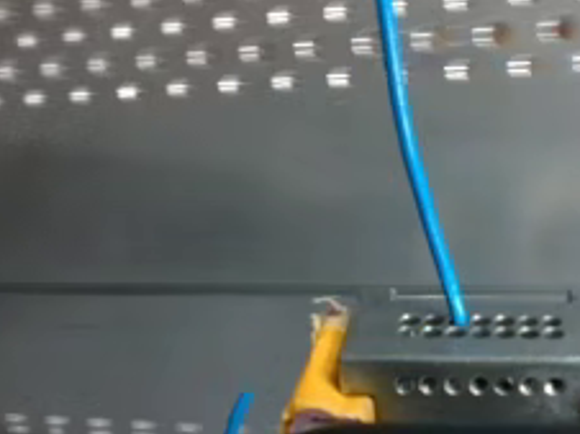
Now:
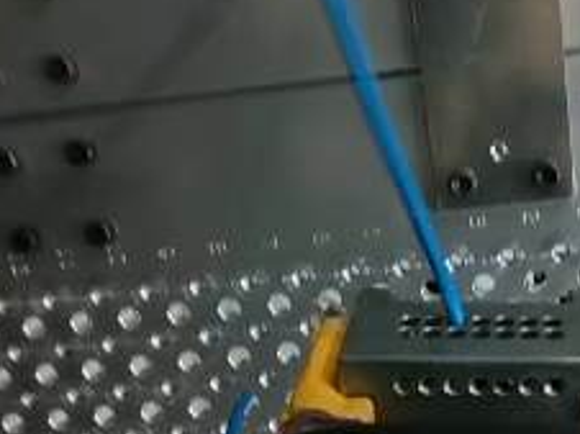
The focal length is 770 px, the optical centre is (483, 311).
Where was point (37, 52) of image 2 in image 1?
out of view
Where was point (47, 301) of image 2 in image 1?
out of view
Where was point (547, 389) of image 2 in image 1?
moved
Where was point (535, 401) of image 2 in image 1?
moved
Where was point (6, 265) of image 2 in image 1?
out of view
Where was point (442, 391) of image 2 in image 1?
moved
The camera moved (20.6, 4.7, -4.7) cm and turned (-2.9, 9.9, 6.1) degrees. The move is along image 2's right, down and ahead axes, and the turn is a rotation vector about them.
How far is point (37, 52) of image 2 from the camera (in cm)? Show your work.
Same point in image 1: out of view, so can't triangulate
Depth: about 28.4 cm
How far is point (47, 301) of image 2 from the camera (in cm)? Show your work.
Same point in image 1: out of view, so can't triangulate
Depth: about 30.7 cm
